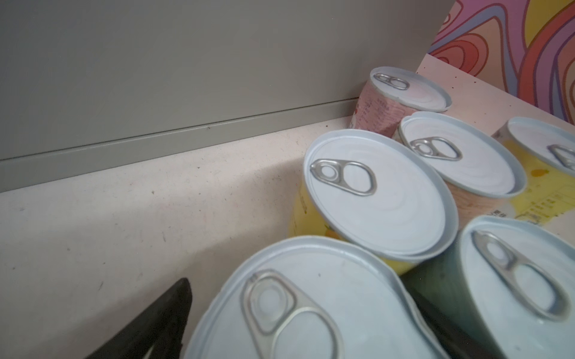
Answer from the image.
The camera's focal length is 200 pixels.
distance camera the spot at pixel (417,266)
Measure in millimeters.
Its depth is about 97 millimeters.
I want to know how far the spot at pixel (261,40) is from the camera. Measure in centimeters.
It's 14.6 centimeters away.
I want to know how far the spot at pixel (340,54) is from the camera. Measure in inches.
Around 7.4 inches.
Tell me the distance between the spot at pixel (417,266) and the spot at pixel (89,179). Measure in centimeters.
The distance is about 21.4 centimeters.
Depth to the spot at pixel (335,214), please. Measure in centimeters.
That's 8.5 centimeters.
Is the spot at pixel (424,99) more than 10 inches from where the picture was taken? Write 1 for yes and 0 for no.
0
